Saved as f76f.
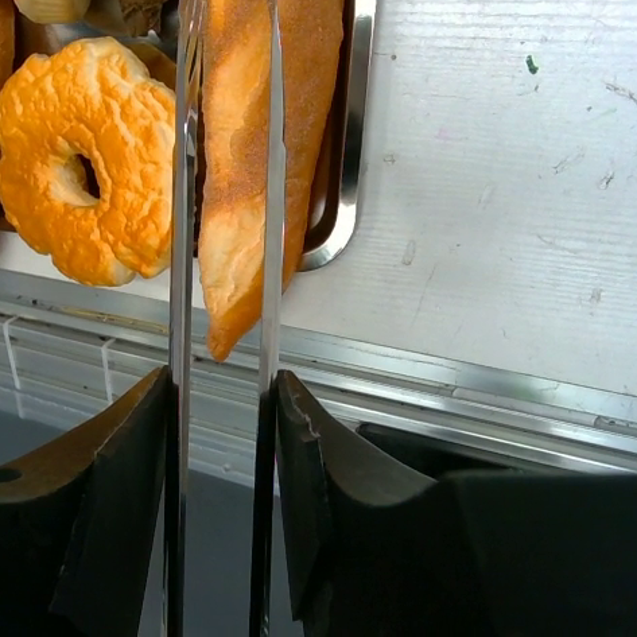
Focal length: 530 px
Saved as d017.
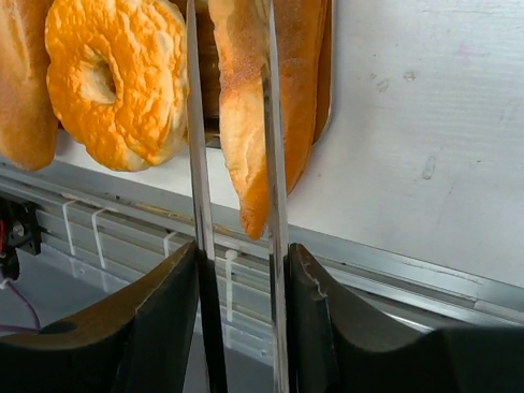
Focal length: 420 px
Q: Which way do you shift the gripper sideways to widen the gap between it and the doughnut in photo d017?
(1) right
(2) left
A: 1
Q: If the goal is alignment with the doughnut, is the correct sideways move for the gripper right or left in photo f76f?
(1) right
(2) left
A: 2
